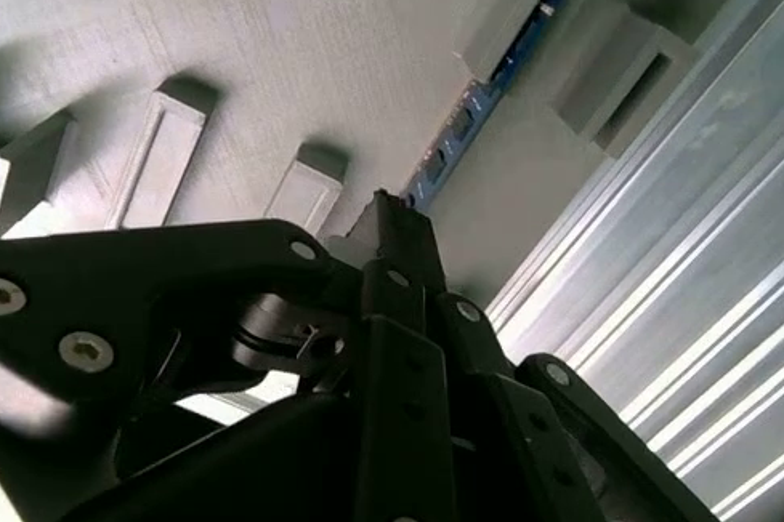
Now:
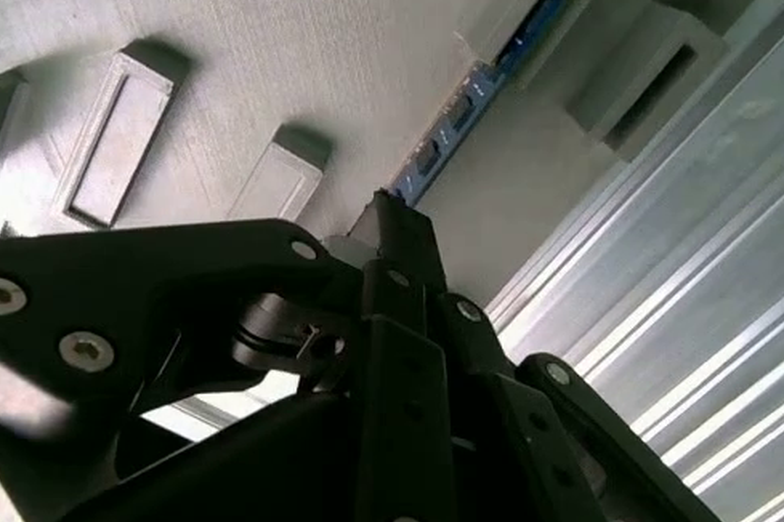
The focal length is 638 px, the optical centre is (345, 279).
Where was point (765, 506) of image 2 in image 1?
[773, 464]
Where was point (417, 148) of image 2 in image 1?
[426, 156]
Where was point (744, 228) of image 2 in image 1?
[734, 207]
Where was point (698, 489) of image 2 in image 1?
[709, 450]
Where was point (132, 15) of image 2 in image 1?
[165, 56]
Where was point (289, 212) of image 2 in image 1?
[313, 221]
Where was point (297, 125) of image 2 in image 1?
[316, 143]
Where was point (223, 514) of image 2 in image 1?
on the gripper
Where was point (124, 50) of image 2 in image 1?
[160, 88]
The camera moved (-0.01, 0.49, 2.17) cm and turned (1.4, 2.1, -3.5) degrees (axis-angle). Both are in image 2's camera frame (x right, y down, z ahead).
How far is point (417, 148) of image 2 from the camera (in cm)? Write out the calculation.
Match in image 1: (426, 156)
Lens distortion: small
Without the rotation = (426, 156) rotated by (-1.4, -2.1, 3.5) degrees = (409, 177)
Shift in y = 177 - 148 = 29 px
Pixels from centre = 177 - 279 = -102 px
Depth = (focal length · move down - pixels from centre · move ahead) / shift = (638 · 0.49 - (-102) · 2.17) / 29 = (312.62 - (-221.34)) / 29 = 533.96 / 29 = 18.4 cm
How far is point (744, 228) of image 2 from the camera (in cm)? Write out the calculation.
Match in image 1: (734, 207)
Lens distortion: small
Without the rotation = (734, 207) rotated by (-1.4, -2.1, 3.5) degrees = (705, 247)
Shift in x = 705 - 744 = -39 px
Pixels from centre = 705 - 345 = 360 px
Depth = (focal length · move right - pixels from centre · move ahead) / shift = (638 · (-0.01) - 360 · 2.17) / (-39) = (-6.38 - 781.2) / (-39) = -787.58 / (-39) = 20.2 cm
